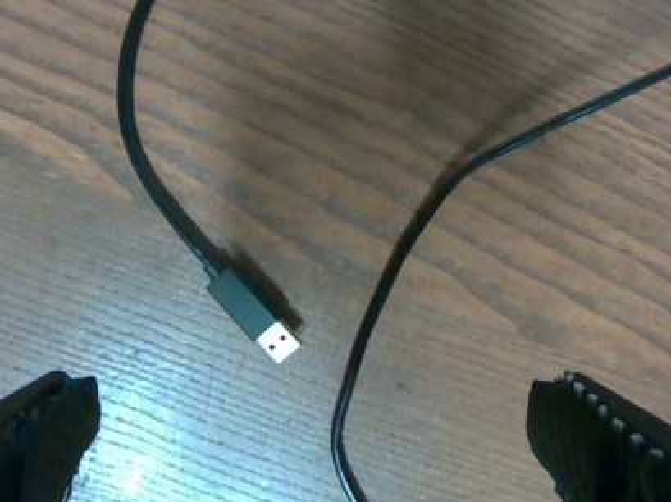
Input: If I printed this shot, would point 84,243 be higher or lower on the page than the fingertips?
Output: In the shot, point 84,243 appears higher than the fingertips.
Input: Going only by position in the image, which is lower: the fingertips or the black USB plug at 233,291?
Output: In the image, the fingertips appear lower than the black USB plug at 233,291.
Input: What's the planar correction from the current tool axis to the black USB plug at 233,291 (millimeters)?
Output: Move the gripper 31 mm to the left and 40 mm down.
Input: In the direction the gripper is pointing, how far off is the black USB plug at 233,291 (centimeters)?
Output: 9.5 cm in the pointing direction.
